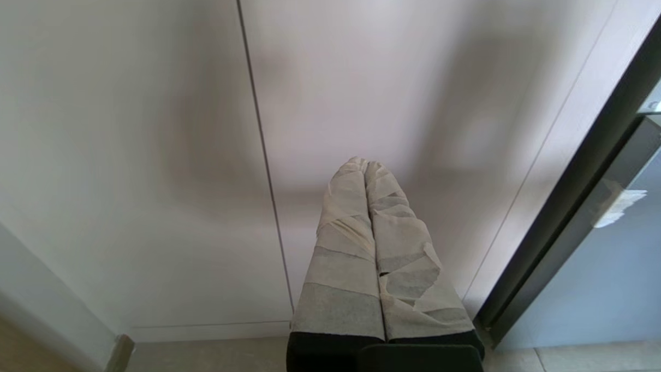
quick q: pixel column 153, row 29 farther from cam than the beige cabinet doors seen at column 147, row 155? no
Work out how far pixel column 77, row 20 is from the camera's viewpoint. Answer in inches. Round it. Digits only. 16
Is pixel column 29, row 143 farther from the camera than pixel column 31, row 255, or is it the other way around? pixel column 31, row 255
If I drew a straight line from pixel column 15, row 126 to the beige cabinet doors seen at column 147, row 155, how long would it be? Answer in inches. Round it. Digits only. 6
